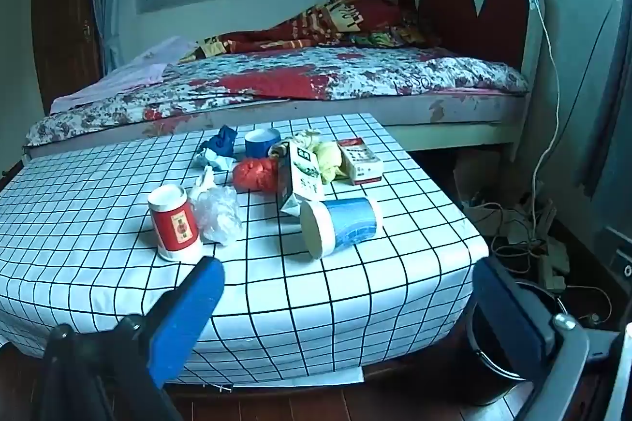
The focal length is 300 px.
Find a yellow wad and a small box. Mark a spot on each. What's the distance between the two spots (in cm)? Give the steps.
Yellow wad: at (330, 160), depth: about 47.8 cm
Small box: at (361, 160), depth: about 48.3 cm
Difference in the image plane: about 5.1 cm
Depth difference = 48.3 - 47.8 = 0.5 cm
Straight-line distance = sqrt(difference in the image plane^2 + depth difference^2) = sqrt(5.1^2 + 0.5^2) = 5.1 cm
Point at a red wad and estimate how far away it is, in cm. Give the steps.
Location: (256, 175)
Edges: (254, 158), (254, 192)
Span in pixels = 192 - 158 = 34 px
Actual span: about 5.3 cm
Distance from the camera = focal length * actual span / span in pixels = 300 * 5.3 / 34 = 46.8 cm
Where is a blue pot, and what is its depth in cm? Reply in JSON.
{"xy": [262, 141], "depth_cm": 53.5}
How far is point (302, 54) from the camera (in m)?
1.196
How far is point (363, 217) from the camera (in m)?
0.339
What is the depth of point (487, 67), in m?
0.927
